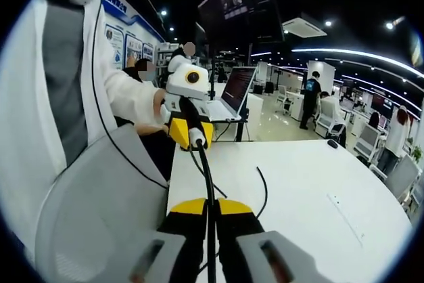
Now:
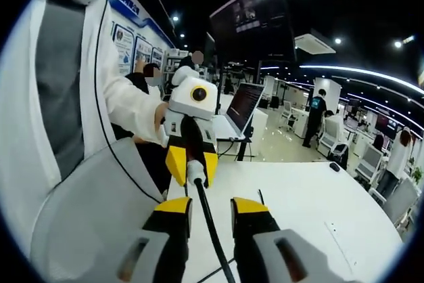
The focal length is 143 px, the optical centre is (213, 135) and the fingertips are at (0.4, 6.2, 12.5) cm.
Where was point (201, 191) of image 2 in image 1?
[201, 150]
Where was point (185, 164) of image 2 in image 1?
[187, 131]
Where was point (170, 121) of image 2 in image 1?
[170, 101]
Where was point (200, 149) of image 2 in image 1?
[197, 120]
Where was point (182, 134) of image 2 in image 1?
[181, 110]
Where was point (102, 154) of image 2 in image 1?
[104, 141]
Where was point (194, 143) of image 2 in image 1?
[192, 116]
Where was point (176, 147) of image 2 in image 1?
[178, 119]
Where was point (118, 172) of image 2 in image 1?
[119, 159]
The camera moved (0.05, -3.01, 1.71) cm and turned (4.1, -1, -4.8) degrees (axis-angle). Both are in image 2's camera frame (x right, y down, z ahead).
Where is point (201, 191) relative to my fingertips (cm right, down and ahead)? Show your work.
Match in image 1: (201, 150)
Lens distortion: too large to triangulate
Estimated depth ≈ 14.0 cm
Right of the camera ≈ -1.3 cm
Down from the camera ≈ 5.8 cm
Offset = (right, down, depth) − fingertips = (-1.3, 5.8, 14.0) − (0.4, 6.2, 12.5) = (-1.7, -0.4, 1.5) cm
Would the fingertips close on that exact spot? maybe
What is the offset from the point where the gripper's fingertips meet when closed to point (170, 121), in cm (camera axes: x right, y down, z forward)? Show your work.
Match in image 1: (170, 101)
Lens distortion: too large to triangulate
Estimated depth ≈ 20.4 cm
Right of the camera ≈ -6.4 cm
Down from the camera ≈ -2.1 cm
Offset = (right, down, depth) − fingertips = (-6.4, -2.1, 20.4) − (0.4, 6.2, 12.5) = (-6.8, -8.3, 7.9) cm
Would the fingertips close on that exact spot? no
